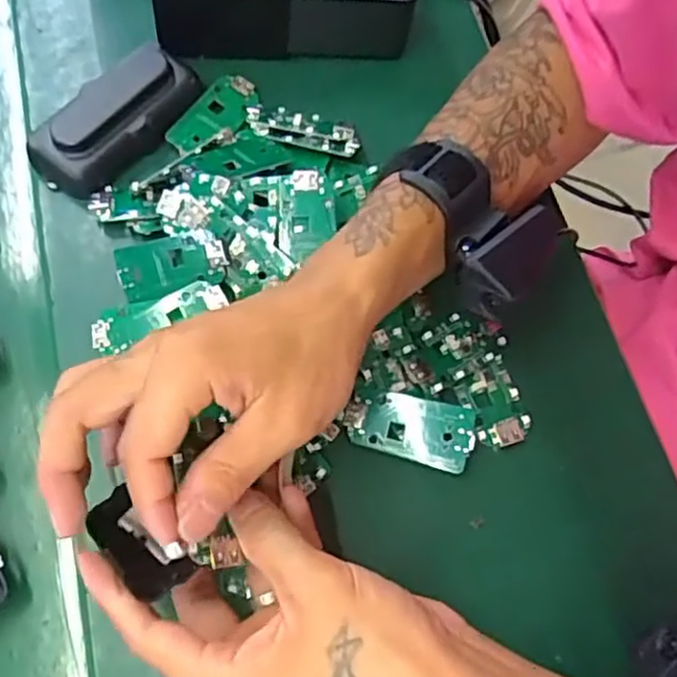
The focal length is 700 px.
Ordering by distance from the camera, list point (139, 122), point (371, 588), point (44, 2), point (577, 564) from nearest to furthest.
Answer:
point (371, 588) → point (577, 564) → point (139, 122) → point (44, 2)

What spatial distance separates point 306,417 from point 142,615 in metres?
0.098

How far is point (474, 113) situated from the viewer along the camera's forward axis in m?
0.353

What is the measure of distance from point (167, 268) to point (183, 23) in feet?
0.540

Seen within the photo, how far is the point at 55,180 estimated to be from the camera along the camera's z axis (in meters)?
0.403

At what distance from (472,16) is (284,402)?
349 mm

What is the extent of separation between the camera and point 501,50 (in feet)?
1.221

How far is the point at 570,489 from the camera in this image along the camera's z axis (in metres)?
0.352

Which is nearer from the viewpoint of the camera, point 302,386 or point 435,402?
point 302,386

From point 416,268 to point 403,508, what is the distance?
12.5cm

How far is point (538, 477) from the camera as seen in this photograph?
0.355 meters

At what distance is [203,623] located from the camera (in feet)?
0.945

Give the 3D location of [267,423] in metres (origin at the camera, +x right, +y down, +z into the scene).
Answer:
(-0.028, 0.033, 0.265)

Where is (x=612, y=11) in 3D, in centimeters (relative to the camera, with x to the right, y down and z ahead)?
(12.6, -15.1, 33.4)

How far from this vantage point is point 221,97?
431mm

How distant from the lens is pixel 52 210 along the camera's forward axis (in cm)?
41.0

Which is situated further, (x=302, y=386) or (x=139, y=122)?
(x=139, y=122)

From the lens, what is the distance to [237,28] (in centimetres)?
43.4

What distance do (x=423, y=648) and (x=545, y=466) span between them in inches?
5.58

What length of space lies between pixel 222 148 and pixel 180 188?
0.039 metres

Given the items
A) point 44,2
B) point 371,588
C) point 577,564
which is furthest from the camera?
point 44,2

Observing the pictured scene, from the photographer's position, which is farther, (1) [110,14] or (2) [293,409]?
(1) [110,14]

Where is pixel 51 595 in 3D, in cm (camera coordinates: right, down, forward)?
(-13.8, 12.4, 32.5)
